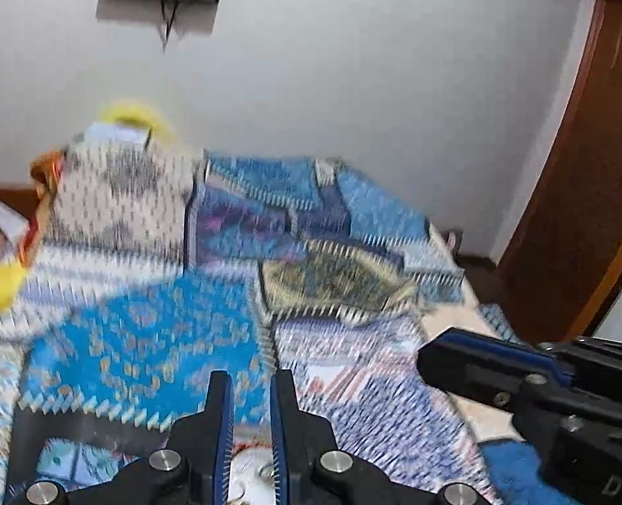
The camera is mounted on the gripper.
The distance between the lens and the point at (383, 110) is 164.3 cm.
The distance from the patchwork bedspread at (138, 345) to the point at (423, 7) is 170.5 cm.
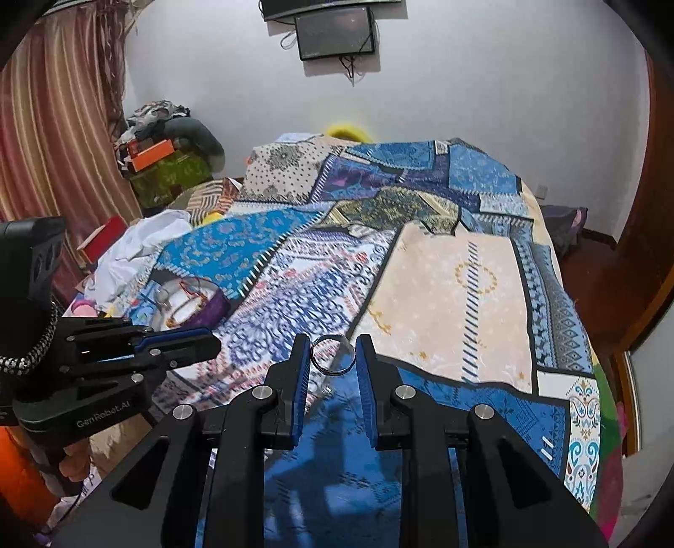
The distance between the lens and the point at (443, 228) is 36.1 cm.
The distance from the point at (243, 251) to the point at (433, 223) is 28.4 cm.
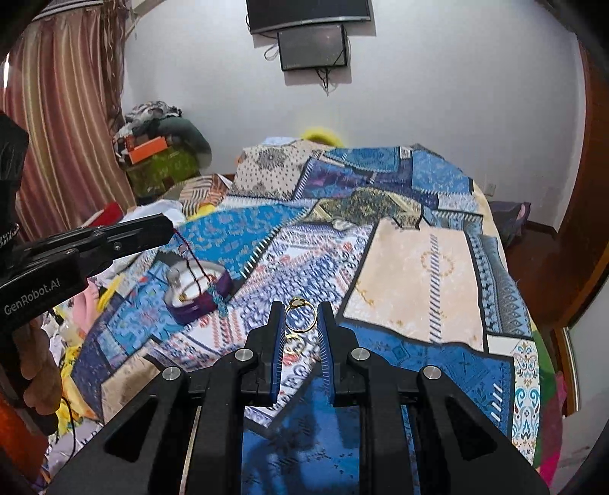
The distance between the lens and the purple jewelry box at (198, 291) is 29.1 cm.
The distance from the patterned blue patchwork bedcover at (419, 267) to the point at (208, 142) is 183.2 cm.
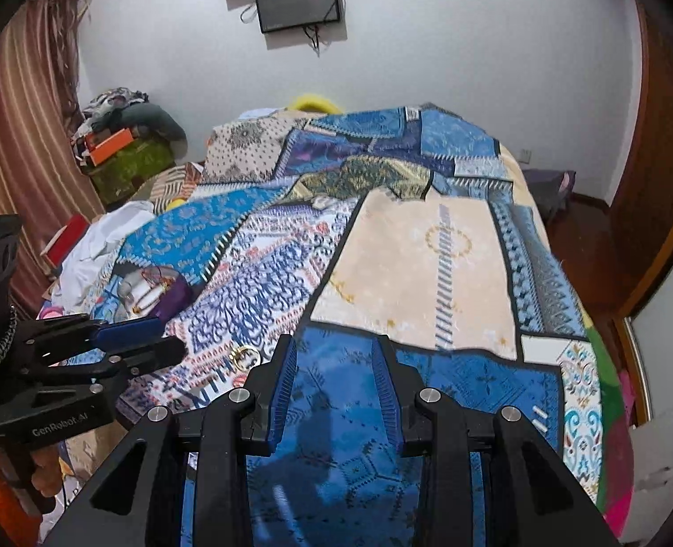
The distance between the lens and the point at (316, 225) is 27.6 cm.
The distance from the patchwork bedspread at (419, 258) to the point at (137, 221) is 97.5 cm.
